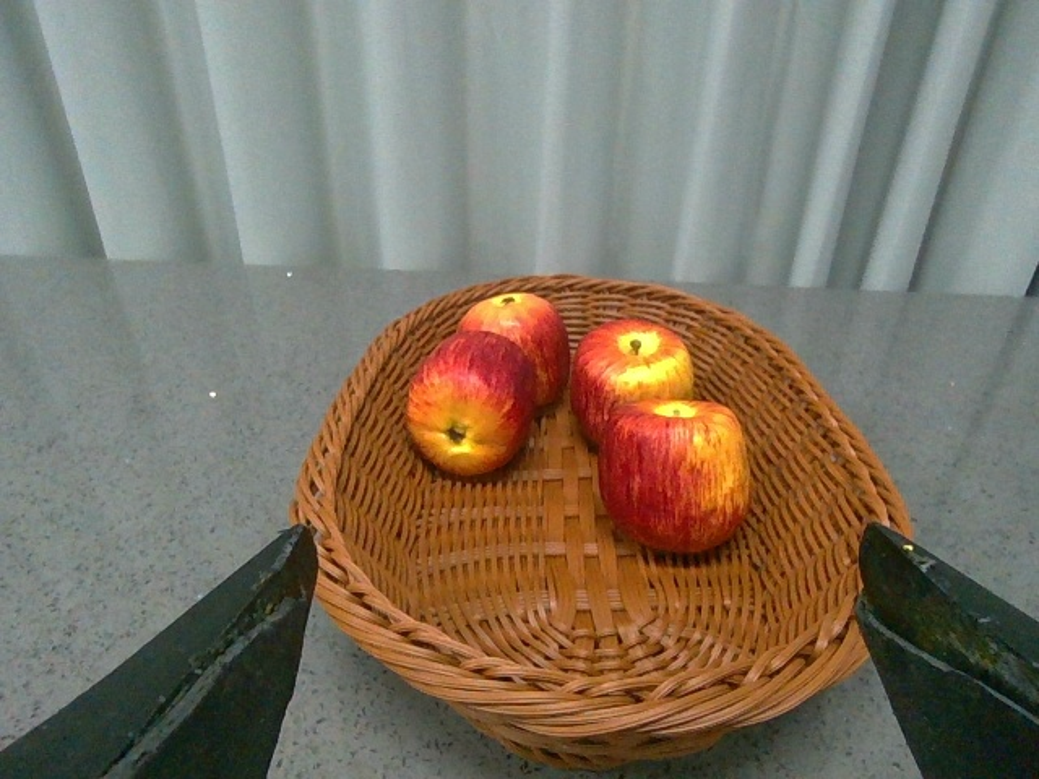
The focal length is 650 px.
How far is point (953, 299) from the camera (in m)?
0.632
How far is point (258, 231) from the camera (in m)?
0.665
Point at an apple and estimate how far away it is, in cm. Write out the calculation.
Position in the image: (672, 455)
Opposite edges: (599, 477), (749, 477)
Size in the image = 749 - 599 = 150 px
Real size: about 6.2 cm
Depth = focal length * real size / size in the image = 650 * 6.2 / 150 = 26.9 cm
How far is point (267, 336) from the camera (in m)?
0.524
